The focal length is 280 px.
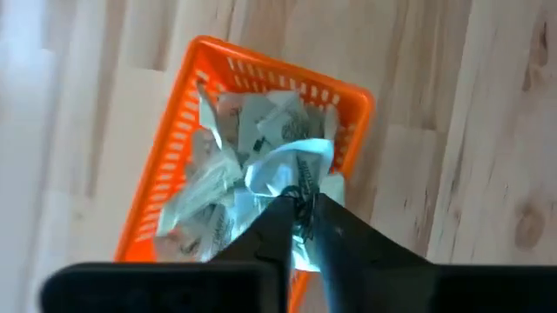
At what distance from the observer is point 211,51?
16.9 centimetres

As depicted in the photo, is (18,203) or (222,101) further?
(18,203)

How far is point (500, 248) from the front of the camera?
7.88 inches

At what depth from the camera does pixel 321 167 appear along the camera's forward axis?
13.2 cm

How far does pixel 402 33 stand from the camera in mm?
209

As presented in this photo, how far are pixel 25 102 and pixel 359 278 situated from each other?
30.2 centimetres

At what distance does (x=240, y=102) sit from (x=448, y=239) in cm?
18.1

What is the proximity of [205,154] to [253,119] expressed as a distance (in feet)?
0.153

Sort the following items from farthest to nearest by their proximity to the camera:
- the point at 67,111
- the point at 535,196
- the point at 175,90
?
the point at 67,111
the point at 535,196
the point at 175,90

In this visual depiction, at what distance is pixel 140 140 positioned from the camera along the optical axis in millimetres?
228

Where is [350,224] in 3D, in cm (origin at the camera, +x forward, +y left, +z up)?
(7.8, -1.9, -1.8)

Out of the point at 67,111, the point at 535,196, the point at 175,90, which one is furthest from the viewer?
the point at 67,111

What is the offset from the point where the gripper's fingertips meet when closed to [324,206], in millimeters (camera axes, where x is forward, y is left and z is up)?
(-17, -4, 4)

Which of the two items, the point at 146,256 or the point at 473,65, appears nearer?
the point at 146,256

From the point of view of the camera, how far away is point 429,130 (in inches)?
8.13

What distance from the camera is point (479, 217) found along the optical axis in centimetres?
20.2

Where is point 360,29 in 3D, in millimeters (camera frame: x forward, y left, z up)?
(212, -61, 99)

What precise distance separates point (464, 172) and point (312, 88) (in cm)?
13.1

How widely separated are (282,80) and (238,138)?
0.046 metres

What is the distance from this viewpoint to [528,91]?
0.200m

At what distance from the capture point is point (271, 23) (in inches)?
8.61

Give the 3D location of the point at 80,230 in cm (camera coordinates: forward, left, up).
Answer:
(23.1, 16.6, -5.9)

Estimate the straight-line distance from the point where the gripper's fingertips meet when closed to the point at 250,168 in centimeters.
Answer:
4.2

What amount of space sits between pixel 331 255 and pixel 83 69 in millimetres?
257

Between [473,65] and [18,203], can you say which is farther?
[18,203]

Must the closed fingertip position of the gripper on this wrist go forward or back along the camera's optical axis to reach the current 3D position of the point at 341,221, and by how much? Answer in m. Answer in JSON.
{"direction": "back", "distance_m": 0.029}

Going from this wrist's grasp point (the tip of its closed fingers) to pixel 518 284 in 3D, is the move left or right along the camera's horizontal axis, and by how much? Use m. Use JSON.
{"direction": "right", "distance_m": 0.020}
